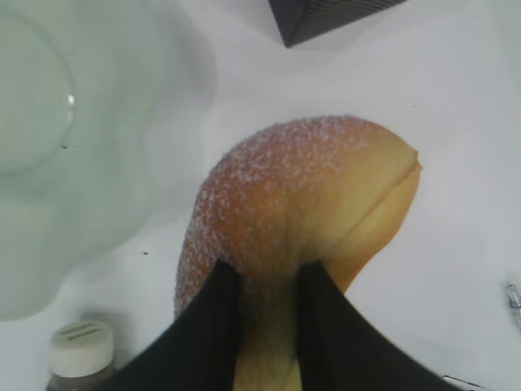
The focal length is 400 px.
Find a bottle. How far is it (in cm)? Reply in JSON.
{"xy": [82, 346], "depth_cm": 21.2}
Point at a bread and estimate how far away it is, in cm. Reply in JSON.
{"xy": [303, 217], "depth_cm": 10.7}
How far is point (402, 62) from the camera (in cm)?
22.9
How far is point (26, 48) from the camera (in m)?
0.218
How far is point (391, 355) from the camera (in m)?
0.071
